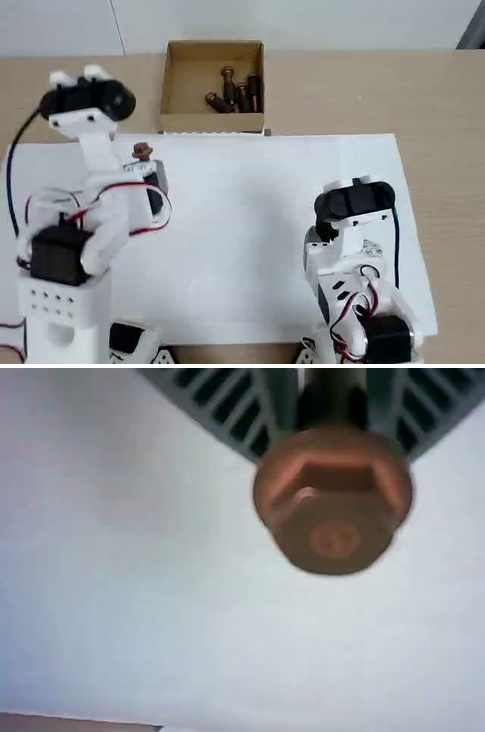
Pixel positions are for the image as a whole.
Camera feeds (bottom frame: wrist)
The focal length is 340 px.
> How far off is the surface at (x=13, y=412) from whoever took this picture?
0.283 meters or so.
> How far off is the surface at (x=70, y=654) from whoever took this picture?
0.270 meters or so.
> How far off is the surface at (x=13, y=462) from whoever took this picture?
0.282 meters or so.
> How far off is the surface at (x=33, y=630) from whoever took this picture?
0.268 meters or so.
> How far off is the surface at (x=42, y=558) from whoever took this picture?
0.274 meters or so.
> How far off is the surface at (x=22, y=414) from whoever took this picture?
0.284 meters or so.
